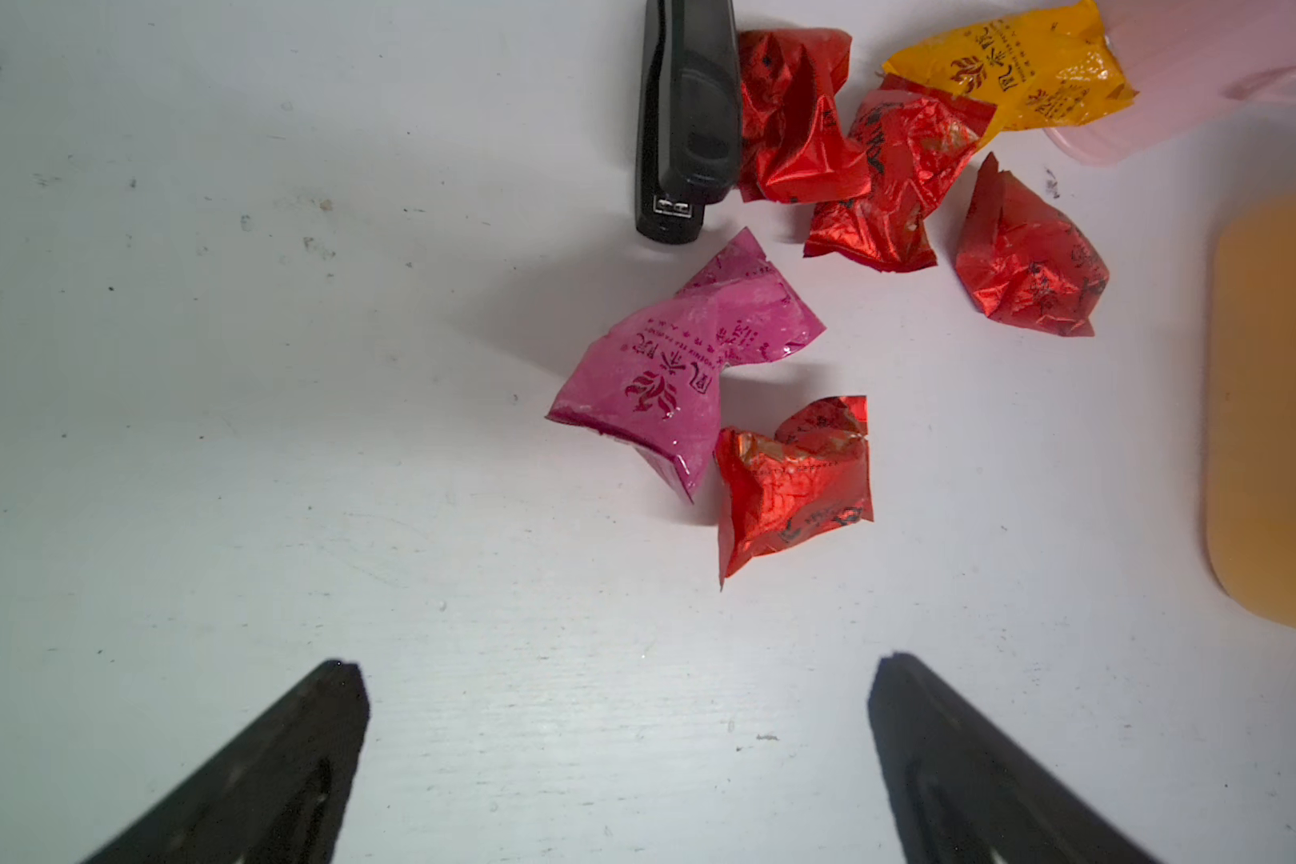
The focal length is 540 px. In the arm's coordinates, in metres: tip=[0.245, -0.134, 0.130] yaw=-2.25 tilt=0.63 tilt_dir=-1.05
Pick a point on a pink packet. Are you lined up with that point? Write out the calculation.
Pink packet: at (639, 392)
Going straight down, the gripper lands at: (545, 549)
Offset right in the picture: about 0.022 m
Offset up in the picture: about 0.054 m
Picture right, in the arm's axes = (cos(yaw), sin(yaw)) = (cos(-2.25), sin(-2.25)) = (-0.628, -0.778)
Picture up, in the arm's axes = (-sin(yaw), cos(yaw)) = (0.778, -0.628)
Move = offset right * picture right + offset up * picture up = 0.022 * (-0.628, -0.778) + 0.054 * (0.778, -0.628) = (0.028, -0.051) m
Goal = tip + move = (0.245, -0.134) + (0.028, -0.051) = (0.273, -0.185) m
Distance to move = sqrt(0.028^2 + (-0.051)^2) = 0.058 m
Lined up (within 0.02 m)? 0.058 >= 0.02, so no
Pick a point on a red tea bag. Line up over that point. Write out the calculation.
Red tea bag: at (804, 166)
Going straight down, the gripper lands at: (545, 549)
Offset right in the picture: about 0.098 m
Offset up in the picture: about 0.142 m
Picture right, in the arm's axes = (cos(yaw), sin(yaw)) = (cos(-2.25), sin(-2.25)) = (-0.628, -0.778)
Picture up, in the arm's axes = (-sin(yaw), cos(yaw)) = (0.778, -0.628)
Move = offset right * picture right + offset up * picture up = 0.098 * (-0.628, -0.778) + 0.142 * (0.778, -0.628) = (0.049, -0.165) m
Goal = tip + move = (0.245, -0.134) + (0.049, -0.165) = (0.294, -0.299) m
Distance to move = sqrt(0.049^2 + (-0.165)^2) = 0.172 m
Already lined up (within 0.02 m)? 0.172 >= 0.02, so no
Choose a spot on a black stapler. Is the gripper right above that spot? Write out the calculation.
Black stapler: at (692, 106)
Going straight down, the gripper lands at: (545, 549)
Offset right in the picture: about 0.047 m
Offset up in the picture: about 0.155 m
Picture right, in the arm's axes = (cos(yaw), sin(yaw)) = (cos(-2.25), sin(-2.25)) = (-0.628, -0.778)
Picture up, in the arm's axes = (-sin(yaw), cos(yaw)) = (0.778, -0.628)
Move = offset right * picture right + offset up * picture up = 0.047 * (-0.628, -0.778) + 0.155 * (0.778, -0.628) = (0.091, -0.134) m
Goal = tip + move = (0.245, -0.134) + (0.091, -0.134) = (0.336, -0.268) m
Distance to move = sqrt(0.091^2 + (-0.134)^2) = 0.162 m
Lined up (within 0.02 m)? 0.162 >= 0.02, so no
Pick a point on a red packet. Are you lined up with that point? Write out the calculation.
Red packet: at (1034, 275)
Going straight down, the gripper lands at: (545, 549)
Offset right in the picture: about 0.219 m
Offset up in the picture: about 0.110 m
Picture right, in the arm's axes = (cos(yaw), sin(yaw)) = (cos(-2.25), sin(-2.25)) = (-0.628, -0.778)
Picture up, in the arm's axes = (-sin(yaw), cos(yaw)) = (0.778, -0.628)
Move = offset right * picture right + offset up * picture up = 0.219 * (-0.628, -0.778) + 0.110 * (0.778, -0.628) = (-0.052, -0.239) m
Goal = tip + move = (0.245, -0.134) + (-0.052, -0.239) = (0.193, -0.373) m
Distance to move = sqrt((-0.052)^2 + (-0.239)^2) = 0.245 m
Lined up (within 0.02 m)? 0.245 >= 0.02, so no
